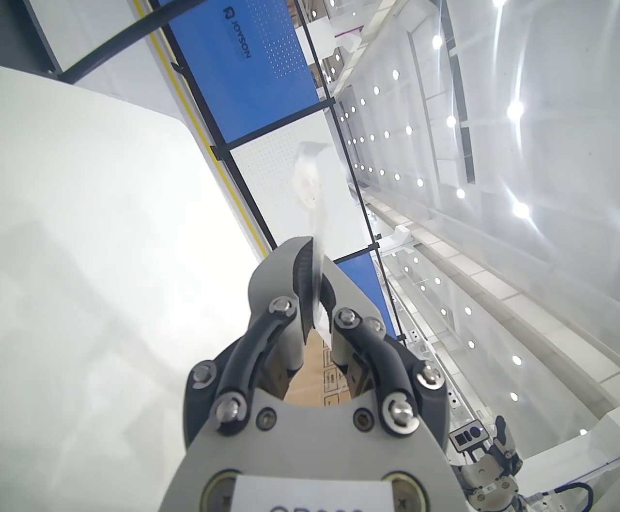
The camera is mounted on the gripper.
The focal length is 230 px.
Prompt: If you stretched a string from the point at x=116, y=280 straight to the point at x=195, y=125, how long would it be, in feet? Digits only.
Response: 7.1

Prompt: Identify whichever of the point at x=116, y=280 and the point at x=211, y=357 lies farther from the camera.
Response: point at x=211, y=357

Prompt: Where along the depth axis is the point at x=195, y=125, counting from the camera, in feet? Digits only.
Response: 6.1

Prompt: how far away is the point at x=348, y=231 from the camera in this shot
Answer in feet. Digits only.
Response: 8.3

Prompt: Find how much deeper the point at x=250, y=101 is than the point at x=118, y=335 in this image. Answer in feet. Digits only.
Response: 5.8

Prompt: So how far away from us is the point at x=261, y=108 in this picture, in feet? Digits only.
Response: 6.4

